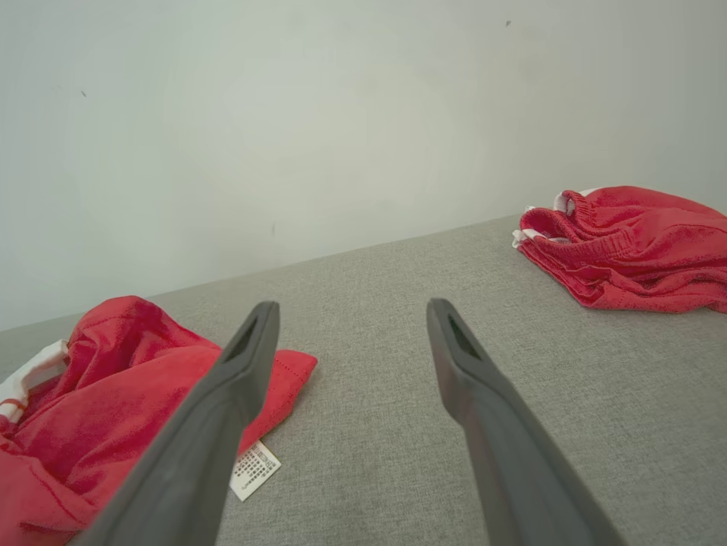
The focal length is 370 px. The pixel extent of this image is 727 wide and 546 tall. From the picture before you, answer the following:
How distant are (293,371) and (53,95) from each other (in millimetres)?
564

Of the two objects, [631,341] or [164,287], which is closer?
[631,341]

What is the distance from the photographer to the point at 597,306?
24.8 cm

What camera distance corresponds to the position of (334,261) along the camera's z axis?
16.95 inches

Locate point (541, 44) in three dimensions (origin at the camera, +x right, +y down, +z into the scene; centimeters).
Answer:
(23.6, -30.2, 50.4)

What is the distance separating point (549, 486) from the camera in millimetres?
58

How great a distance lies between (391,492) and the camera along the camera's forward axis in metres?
0.172

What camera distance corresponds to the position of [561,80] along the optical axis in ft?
1.708

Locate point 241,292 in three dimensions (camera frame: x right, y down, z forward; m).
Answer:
(-0.132, 0.021, 0.399)

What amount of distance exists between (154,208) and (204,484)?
2.008 feet

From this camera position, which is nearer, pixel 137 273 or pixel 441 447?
pixel 441 447

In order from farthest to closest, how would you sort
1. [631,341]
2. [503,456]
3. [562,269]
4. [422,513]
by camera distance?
[562,269] > [631,341] > [422,513] > [503,456]

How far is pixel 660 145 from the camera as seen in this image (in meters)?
0.553

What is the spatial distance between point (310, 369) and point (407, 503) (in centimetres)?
10.1

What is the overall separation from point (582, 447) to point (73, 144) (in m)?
0.695

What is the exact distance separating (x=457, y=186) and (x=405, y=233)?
10.5cm

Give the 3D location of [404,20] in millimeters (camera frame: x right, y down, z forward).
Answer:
(52, -321, 492)

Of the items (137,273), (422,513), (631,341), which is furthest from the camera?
(137,273)

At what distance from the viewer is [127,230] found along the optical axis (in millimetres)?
593

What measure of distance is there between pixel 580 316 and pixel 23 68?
28.46 inches

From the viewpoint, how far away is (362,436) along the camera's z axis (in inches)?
7.97

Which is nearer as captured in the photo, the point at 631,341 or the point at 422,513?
the point at 422,513

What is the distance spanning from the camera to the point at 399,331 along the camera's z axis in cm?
27.3
